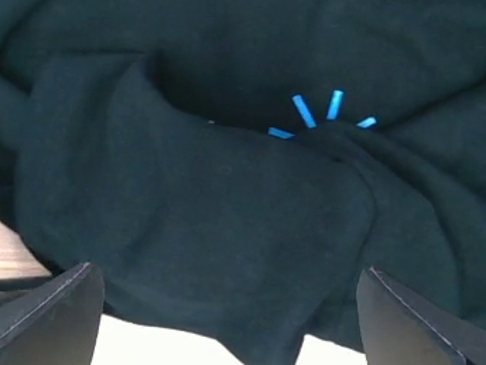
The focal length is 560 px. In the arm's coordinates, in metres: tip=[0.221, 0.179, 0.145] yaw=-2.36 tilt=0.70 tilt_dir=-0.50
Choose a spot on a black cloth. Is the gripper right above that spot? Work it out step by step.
Black cloth: at (101, 41)
Going straight down, the gripper lands at: (286, 210)
Gap right in the picture ~ -0.097 m
Gap up in the picture ~ 0.077 m
Picture right, in the arm's axes = (cos(yaw), sin(yaw)) = (cos(-2.36), sin(-2.36)) = (-0.710, -0.704)
Picture up, in the arm's axes = (-sin(yaw), cos(yaw)) = (0.704, -0.710)
Move = gap right * picture right + gap up * picture up = -0.097 * (-0.710, -0.704) + 0.077 * (0.704, -0.710) = (0.123, 0.014) m
New position = tip + move = (0.221, 0.179) + (0.123, 0.014) = (0.344, 0.193) m
Distance to move = sqrt(0.123**2 + 0.014**2) = 0.124 m
Lined up (within 0.02 m)? 0.124 >= 0.02, so no
